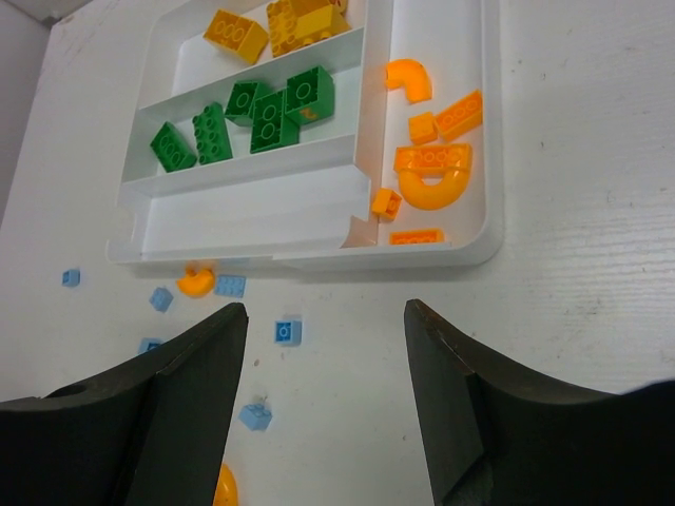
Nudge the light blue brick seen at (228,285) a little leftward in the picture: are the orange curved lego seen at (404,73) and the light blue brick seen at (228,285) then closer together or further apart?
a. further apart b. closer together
a
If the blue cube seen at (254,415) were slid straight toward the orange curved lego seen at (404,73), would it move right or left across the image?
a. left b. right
b
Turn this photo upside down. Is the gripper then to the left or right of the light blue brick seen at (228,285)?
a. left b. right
a
